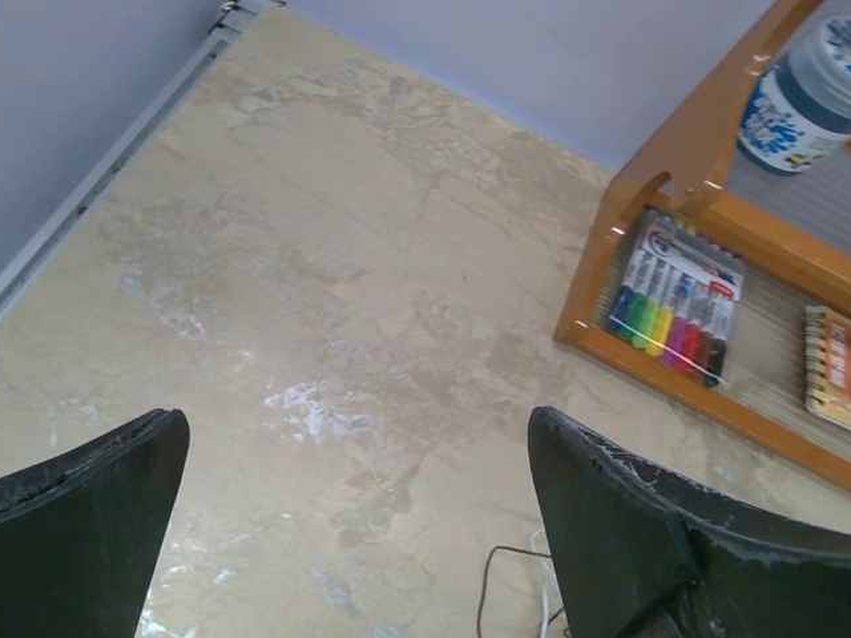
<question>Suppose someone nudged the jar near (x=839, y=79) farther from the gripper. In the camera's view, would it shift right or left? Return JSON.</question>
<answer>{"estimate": "right"}</answer>
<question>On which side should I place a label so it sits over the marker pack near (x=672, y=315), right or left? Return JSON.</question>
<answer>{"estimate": "right"}</answer>
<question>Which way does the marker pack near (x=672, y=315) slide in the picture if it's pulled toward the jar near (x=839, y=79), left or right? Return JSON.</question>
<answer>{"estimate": "right"}</answer>
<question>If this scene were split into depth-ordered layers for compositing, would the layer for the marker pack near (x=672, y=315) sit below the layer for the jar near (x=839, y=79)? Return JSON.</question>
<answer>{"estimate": "yes"}</answer>
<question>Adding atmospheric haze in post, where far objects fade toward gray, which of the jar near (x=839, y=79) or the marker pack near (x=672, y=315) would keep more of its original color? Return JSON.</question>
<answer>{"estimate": "the jar"}</answer>
